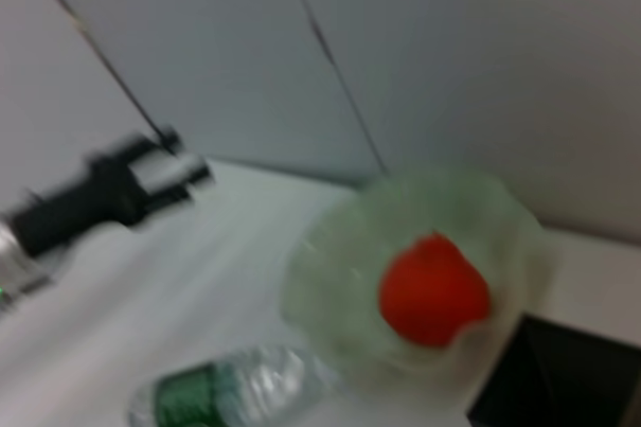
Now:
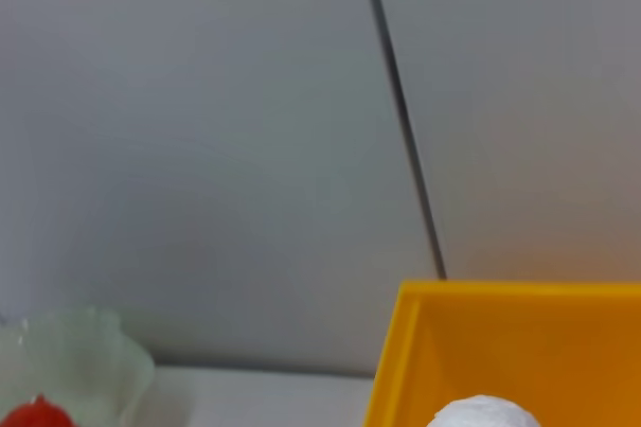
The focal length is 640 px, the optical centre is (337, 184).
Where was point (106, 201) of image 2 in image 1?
[515, 96]
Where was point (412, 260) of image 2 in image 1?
out of view
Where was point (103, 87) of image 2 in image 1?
[552, 0]
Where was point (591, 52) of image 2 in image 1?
out of view
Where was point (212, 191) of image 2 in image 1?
[630, 98]
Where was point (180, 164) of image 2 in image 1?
[605, 72]
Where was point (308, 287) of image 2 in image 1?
out of view
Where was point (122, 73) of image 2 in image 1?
out of view
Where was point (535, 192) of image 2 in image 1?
out of view
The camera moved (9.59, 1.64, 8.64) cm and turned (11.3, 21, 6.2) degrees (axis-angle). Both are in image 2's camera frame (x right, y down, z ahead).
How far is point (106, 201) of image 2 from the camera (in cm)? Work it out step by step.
Same point in image 1: (515, 96)
Lens distortion: small
Corrected for the turn = (515, 96) rotated by (-11.3, -21, -6.2) degrees = (272, 219)
Disparity in x = 272 - 106 = 166 px
Pixels from centre = 272 - 337 = -65 px
Depth = (focal length × move right - pixels from centre × move ahead) / disparity = (640 × 9.59 - (-65) × 8.64) / 166 = (6137.6 - (-561.6)) / 166 = 6699.2 / 166 = 40.4 cm
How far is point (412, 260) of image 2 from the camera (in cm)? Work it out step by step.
Same point in image 1: out of view, so can't triangulate
Depth by eye ≈ 35.2 cm
